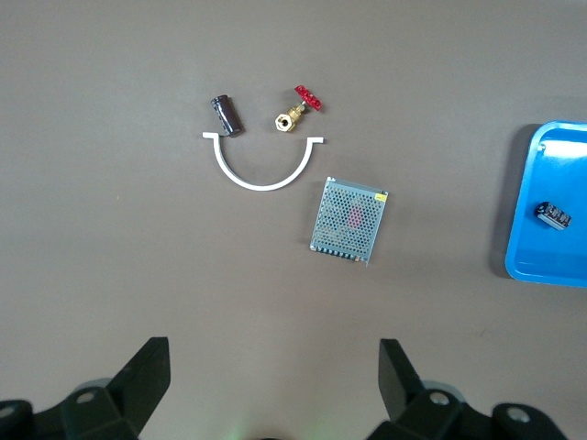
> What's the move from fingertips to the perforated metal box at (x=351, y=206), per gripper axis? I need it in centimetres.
right: 10.0 centimetres, up: 5.3 centimetres, forward: 42.5 centimetres
